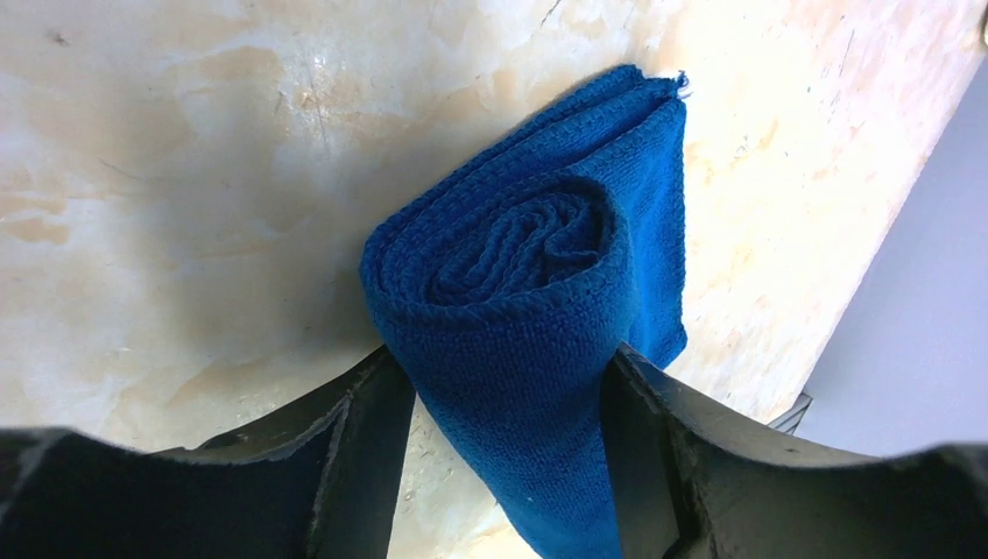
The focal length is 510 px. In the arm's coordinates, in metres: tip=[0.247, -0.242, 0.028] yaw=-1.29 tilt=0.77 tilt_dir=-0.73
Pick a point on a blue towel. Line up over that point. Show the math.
Blue towel: pixel (523, 273)
Spot straight below the gripper: (502, 344)
Error right in the image ≈ -0.001 m
Error up in the image ≈ 0.027 m
Image right, in the arm's axes = (cos(yaw), sin(yaw)) = (cos(-1.29), sin(-1.29)) = (0.277, -0.961)
Image up, in the arm's axes = (-sin(yaw), cos(yaw)) = (0.961, 0.277)
Move = error right × image right + error up × image up = -0.001 × (0.277, -0.961) + 0.027 × (0.961, 0.277) = (0.026, 0.008) m
New position = tip + move = (0.247, -0.242) + (0.026, 0.008) = (0.273, -0.234) m
Length of the move = √(0.026² + 0.008²) = 0.027 m
Lined up before the move (within 0.02 m)? 0.027 ≥ 0.02, so no
